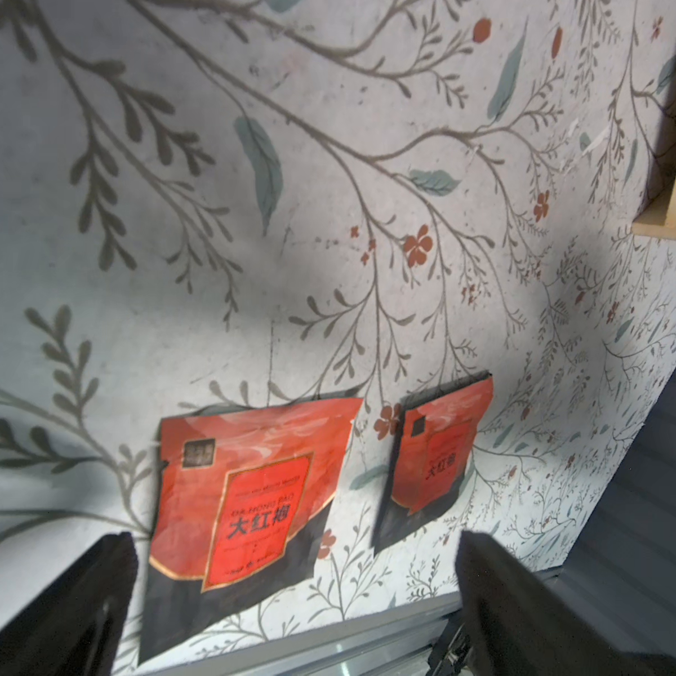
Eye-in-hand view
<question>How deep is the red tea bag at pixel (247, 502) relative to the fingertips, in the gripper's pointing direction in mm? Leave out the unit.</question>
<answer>32</answer>
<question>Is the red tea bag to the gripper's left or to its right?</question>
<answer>left</answer>
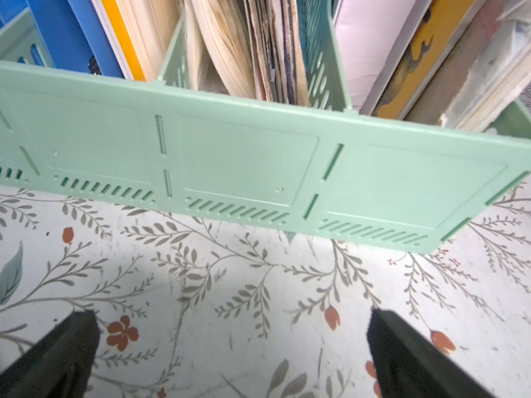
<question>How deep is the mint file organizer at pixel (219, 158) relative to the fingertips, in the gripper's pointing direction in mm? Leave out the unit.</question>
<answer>69</answer>
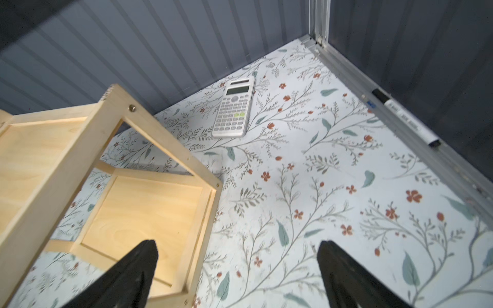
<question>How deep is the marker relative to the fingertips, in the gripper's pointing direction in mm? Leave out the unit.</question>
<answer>229</answer>
